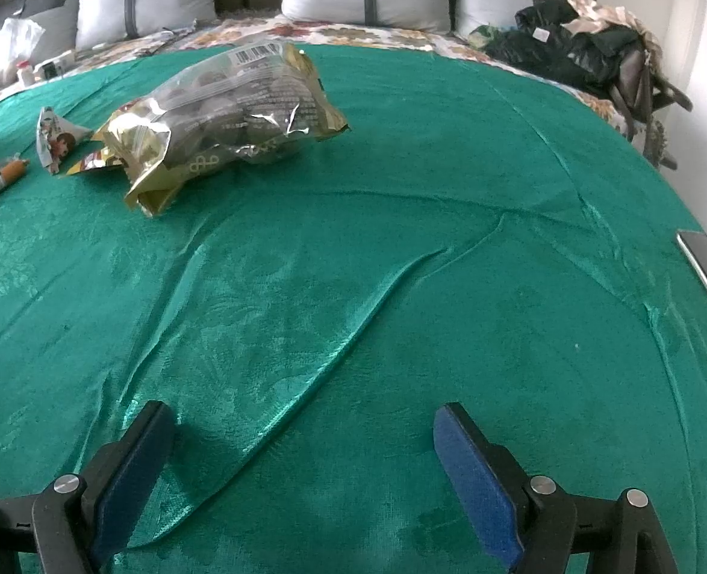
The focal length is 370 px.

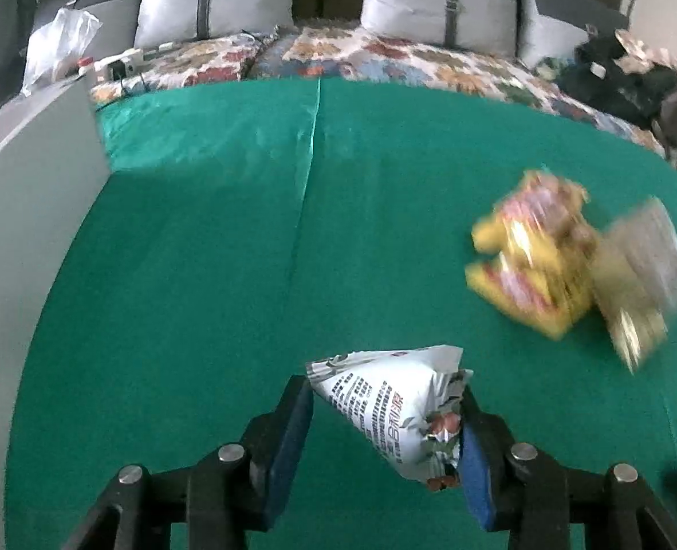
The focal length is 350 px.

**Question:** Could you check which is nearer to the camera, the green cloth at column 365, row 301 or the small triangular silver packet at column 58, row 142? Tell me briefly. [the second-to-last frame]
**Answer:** The green cloth, I think.

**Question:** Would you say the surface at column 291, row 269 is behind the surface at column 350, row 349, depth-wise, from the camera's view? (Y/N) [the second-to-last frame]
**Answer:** Y

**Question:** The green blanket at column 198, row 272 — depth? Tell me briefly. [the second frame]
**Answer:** Its depth is about 202 millimetres.

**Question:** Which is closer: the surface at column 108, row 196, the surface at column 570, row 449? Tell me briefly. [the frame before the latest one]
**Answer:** The surface at column 570, row 449 is in front.

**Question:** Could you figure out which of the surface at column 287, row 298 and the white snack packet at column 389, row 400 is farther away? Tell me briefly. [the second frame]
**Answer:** The surface at column 287, row 298 is the farther one.

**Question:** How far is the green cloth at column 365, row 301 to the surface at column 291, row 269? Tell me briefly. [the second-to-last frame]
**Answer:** Close to 35 millimetres.

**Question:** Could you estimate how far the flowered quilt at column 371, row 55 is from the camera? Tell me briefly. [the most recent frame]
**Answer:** It's 762 millimetres away.

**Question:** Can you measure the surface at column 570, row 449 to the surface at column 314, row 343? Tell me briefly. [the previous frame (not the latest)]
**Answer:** My estimate is 109 millimetres.

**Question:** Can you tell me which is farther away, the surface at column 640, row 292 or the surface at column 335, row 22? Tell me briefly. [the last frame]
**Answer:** the surface at column 335, row 22

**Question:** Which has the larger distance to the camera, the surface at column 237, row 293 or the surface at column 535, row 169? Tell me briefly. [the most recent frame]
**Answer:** I think the surface at column 535, row 169.

